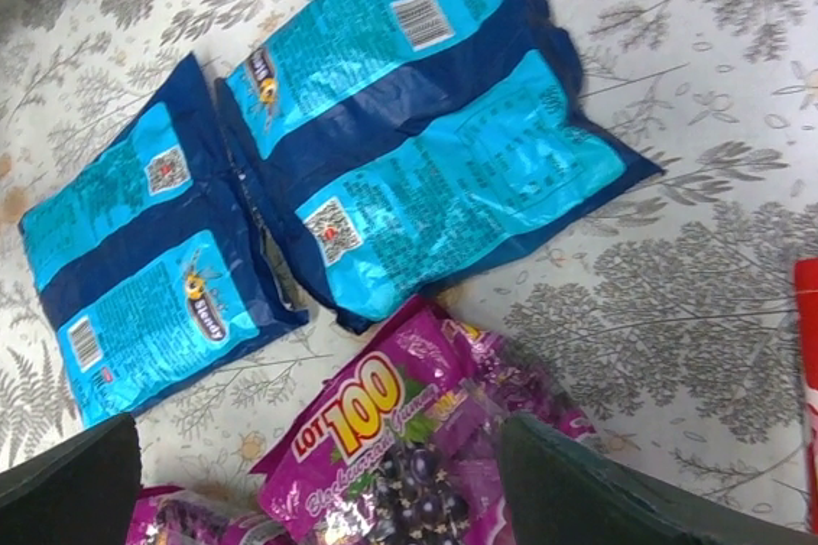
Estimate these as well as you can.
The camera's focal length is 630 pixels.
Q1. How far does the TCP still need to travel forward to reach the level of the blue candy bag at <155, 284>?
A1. 19.5 cm

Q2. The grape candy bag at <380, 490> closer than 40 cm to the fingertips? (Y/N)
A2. Y

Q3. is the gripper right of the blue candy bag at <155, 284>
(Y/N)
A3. Y

